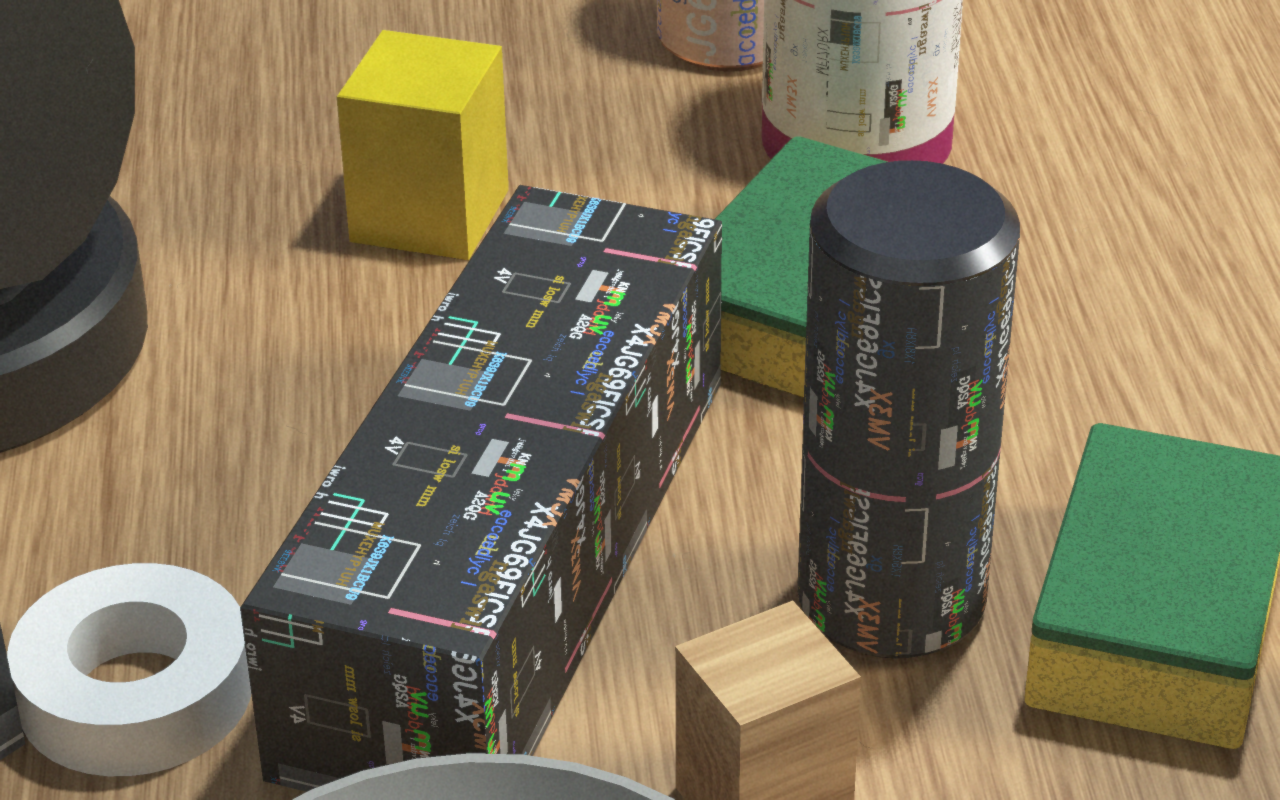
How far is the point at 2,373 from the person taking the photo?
2.678 ft

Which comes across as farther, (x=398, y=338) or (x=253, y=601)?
(x=398, y=338)

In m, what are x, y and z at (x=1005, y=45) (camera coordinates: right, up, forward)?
(0.135, 0.131, 1.020)

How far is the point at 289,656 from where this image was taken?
693 millimetres

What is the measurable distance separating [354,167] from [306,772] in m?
0.253

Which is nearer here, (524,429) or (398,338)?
(524,429)

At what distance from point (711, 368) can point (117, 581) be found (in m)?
0.194

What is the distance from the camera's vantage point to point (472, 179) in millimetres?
903

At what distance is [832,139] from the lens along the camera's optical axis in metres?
0.934

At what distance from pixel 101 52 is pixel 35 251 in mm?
62

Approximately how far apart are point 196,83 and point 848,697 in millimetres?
428

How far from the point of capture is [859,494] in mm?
724

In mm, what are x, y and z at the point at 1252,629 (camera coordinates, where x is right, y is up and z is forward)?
(160, -60, 722)

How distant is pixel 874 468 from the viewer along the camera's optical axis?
717 millimetres

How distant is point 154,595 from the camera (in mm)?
756

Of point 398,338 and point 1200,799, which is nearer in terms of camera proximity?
point 1200,799

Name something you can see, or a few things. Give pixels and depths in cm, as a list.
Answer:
- can (904, 404): 70.2 cm

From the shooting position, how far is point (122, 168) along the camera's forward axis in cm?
96.0
